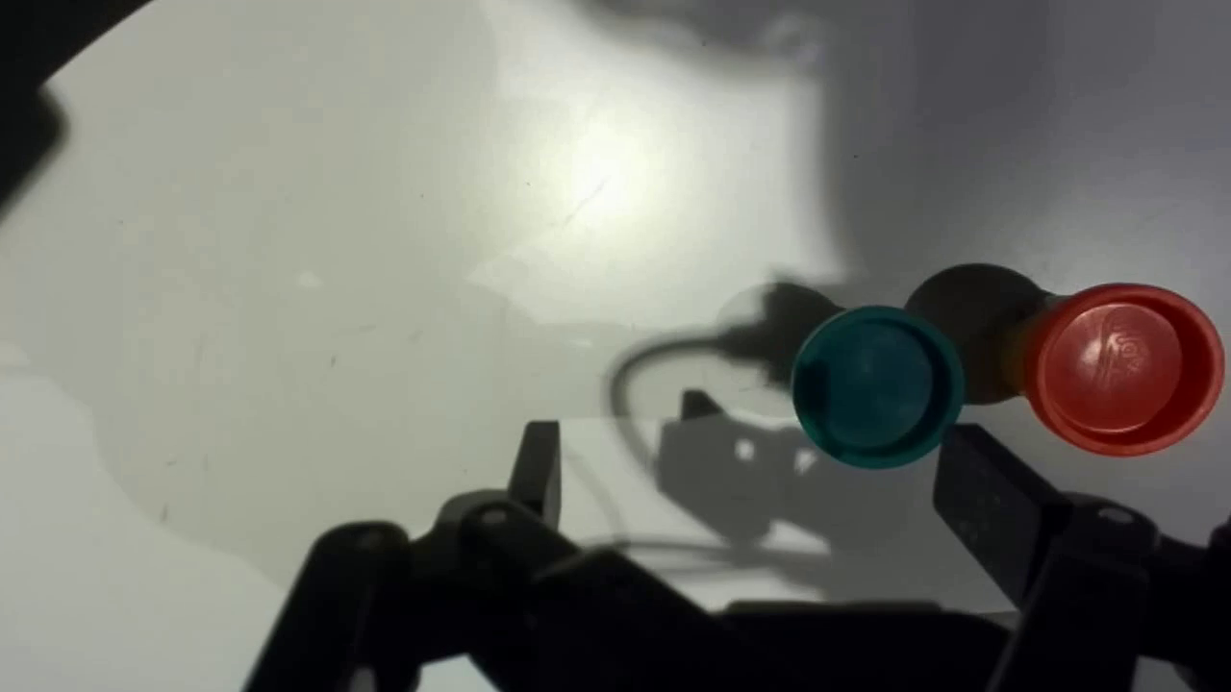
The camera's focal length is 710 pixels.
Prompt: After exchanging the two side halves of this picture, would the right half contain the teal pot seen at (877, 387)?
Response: no

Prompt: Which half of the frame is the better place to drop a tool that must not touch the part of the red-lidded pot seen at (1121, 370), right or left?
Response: left

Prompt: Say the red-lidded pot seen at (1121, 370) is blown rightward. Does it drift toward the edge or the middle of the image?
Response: the edge

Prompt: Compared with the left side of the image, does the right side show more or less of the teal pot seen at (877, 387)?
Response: more

